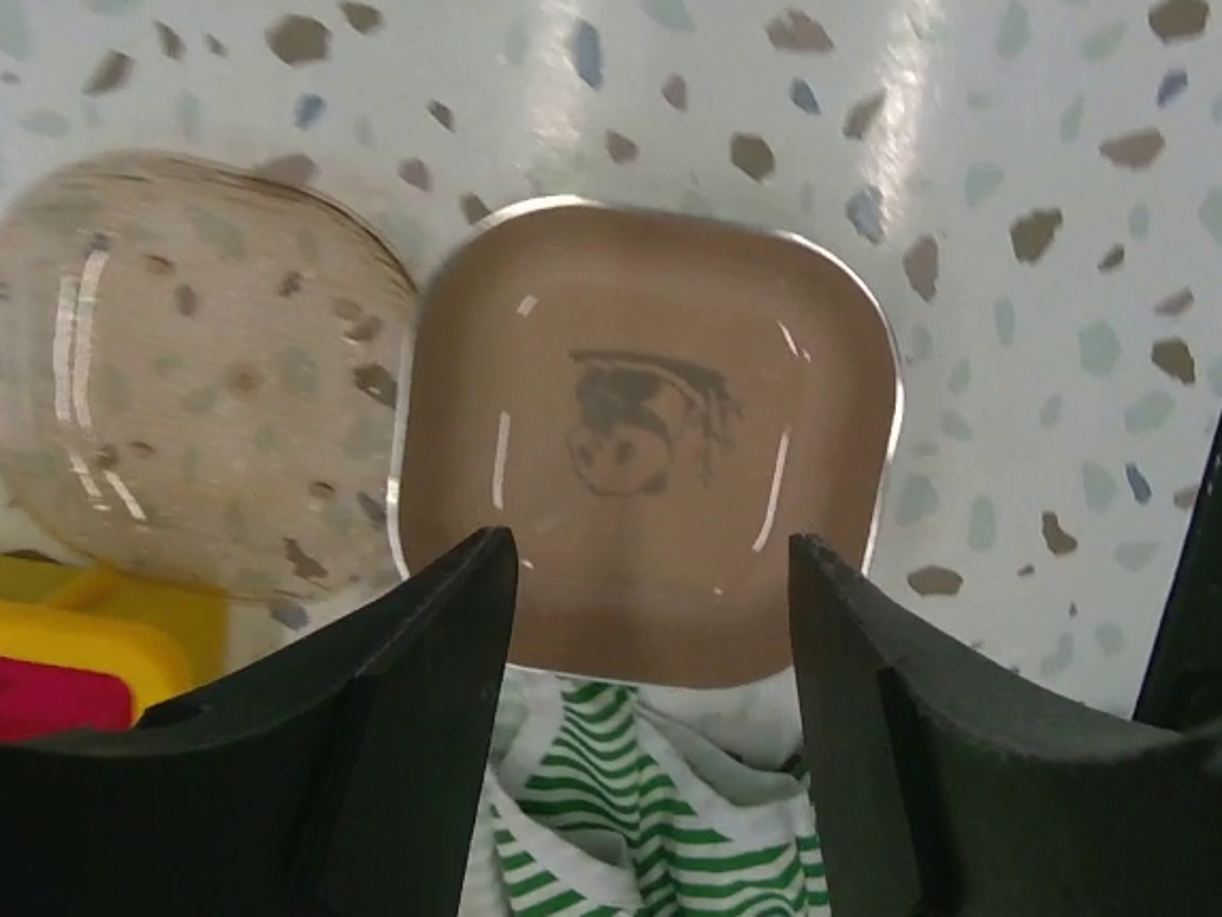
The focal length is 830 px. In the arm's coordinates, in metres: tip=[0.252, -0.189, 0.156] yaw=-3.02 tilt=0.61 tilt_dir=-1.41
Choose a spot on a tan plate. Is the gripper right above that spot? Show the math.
Tan plate: at (651, 393)
Going straight down, the gripper lands at: (677, 395)
Gap right in the picture ≈ -0.009 m
Gap up in the picture ≈ 0.001 m
Picture right, in the arm's axes = (cos(yaw), sin(yaw)) = (cos(-3.02), sin(-3.02)) = (-0.993, -0.121)
Picture up, in the arm's axes = (-sin(yaw), cos(yaw)) = (0.121, -0.993)
Move = gap right × picture right + gap up × picture up = -0.009 × (-0.993, -0.121) + 0.001 × (0.121, -0.993) = (0.009, 0.000) m
Goal = tip + move = (0.252, -0.189) + (0.009, 0.000) = (0.261, -0.189) m
Length of the move = √(0.009² + 0.000²) = 0.009 m
Lined up (within 0.02 m)? 0.009 < 0.02, so yes
